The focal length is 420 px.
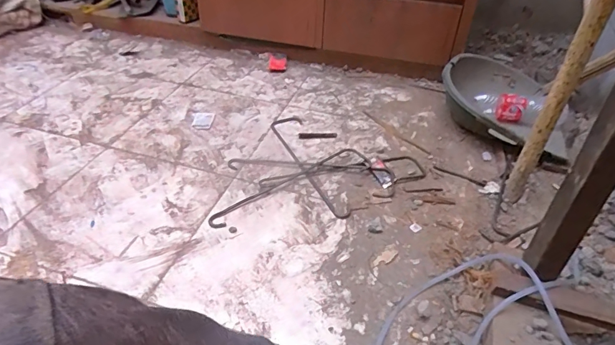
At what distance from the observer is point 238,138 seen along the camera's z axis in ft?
4.089

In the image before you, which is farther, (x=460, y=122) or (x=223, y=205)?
(x=460, y=122)

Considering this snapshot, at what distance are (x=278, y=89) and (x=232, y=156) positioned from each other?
39.6 cm

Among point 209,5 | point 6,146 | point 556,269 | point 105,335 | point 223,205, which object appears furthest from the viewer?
point 209,5

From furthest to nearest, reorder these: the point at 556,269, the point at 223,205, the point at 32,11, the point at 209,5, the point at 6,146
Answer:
the point at 32,11
the point at 209,5
the point at 6,146
the point at 223,205
the point at 556,269

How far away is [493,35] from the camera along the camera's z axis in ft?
6.046

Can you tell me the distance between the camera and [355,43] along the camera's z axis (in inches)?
58.25

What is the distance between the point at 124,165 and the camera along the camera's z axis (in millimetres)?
1138

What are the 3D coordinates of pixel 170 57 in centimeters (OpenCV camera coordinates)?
(-54.3, -45.6, 165.5)

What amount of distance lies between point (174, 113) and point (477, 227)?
3.161 ft

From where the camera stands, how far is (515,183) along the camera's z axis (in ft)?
3.426

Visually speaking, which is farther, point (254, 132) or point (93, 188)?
point (254, 132)

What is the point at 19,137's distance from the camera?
123.6 cm

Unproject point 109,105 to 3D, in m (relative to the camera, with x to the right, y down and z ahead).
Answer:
(-0.656, -0.222, 1.382)

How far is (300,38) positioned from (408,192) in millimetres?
798

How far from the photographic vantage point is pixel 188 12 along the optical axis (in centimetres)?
168.0

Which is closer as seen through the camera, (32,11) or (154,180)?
(154,180)

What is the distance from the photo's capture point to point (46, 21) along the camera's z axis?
73.17 inches

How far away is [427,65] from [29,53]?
1.566 metres

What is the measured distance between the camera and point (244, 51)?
5.471 feet

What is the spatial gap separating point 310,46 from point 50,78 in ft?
3.158

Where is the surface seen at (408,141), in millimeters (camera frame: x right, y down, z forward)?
(305, -95, 1257)

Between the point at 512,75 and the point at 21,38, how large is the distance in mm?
1999
